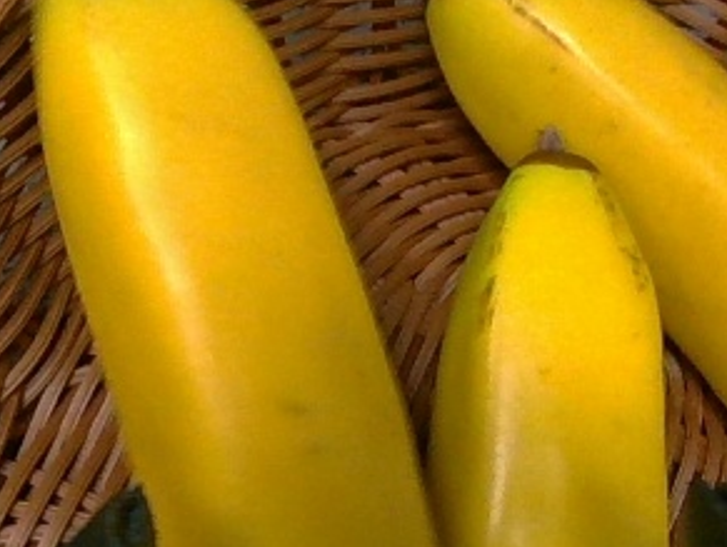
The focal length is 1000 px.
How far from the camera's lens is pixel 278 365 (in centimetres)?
12.2

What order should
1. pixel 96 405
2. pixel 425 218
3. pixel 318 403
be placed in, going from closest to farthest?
1. pixel 318 403
2. pixel 96 405
3. pixel 425 218

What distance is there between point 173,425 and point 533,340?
0.166 ft

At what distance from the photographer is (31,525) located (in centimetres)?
16.7

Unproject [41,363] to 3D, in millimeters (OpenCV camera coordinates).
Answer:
(-58, 16, 176)

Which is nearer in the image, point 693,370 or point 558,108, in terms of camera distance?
point 558,108

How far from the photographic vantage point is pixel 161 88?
13.0 cm

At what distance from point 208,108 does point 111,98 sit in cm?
1.3

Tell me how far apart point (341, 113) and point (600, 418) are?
0.324ft

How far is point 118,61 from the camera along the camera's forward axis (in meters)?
0.131

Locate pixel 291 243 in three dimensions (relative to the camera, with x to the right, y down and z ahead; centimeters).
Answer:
(-1.0, -0.4, 12.9)

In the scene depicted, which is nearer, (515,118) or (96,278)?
(96,278)

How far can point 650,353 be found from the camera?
145mm

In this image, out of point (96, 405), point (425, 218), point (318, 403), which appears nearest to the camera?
point (318, 403)

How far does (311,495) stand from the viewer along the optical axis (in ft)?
0.388

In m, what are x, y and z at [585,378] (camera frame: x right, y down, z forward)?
(0.030, 0.014, 0.137)

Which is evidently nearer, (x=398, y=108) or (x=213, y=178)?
(x=213, y=178)

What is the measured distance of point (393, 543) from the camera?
0.398 ft

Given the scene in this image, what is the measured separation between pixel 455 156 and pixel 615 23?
1.77 inches

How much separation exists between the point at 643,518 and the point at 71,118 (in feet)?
0.307

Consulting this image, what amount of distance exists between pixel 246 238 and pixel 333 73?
8.8 centimetres

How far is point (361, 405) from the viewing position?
125 millimetres

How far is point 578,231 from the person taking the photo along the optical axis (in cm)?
14.9
